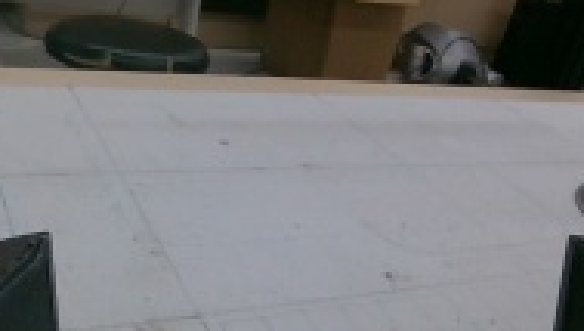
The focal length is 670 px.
Depth-wise, the spot at 100,66 exceeds the spot at 205,97 by 0.695m.
Of the spot at 557,267 and the spot at 502,44, the camera is farther from the spot at 502,44.
The direct distance between the spot at 502,44 and the spot at 162,230 works out to 3.354m.
The camera sees the spot at 400,156 at a depth of 0.481m.
From where the picture was taken, the spot at 523,202 is about 0.452m away.
Seen from the camera, the spot at 162,230 lies at a depth of 0.324m.
The straight-line distance between the spot at 100,66 and the spot at 523,202 is 0.914m.
